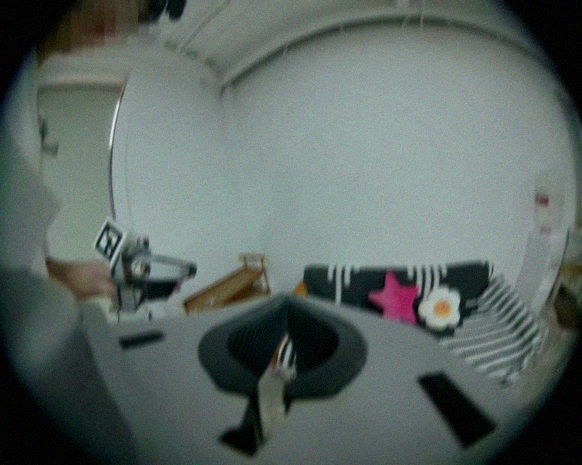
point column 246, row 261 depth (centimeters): 138.3
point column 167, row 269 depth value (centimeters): 18.0
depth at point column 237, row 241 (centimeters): 136.9
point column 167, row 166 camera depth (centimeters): 81.0
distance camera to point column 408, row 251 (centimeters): 78.2
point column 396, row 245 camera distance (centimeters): 82.0
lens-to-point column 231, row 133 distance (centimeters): 127.7
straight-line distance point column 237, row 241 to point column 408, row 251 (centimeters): 149.4
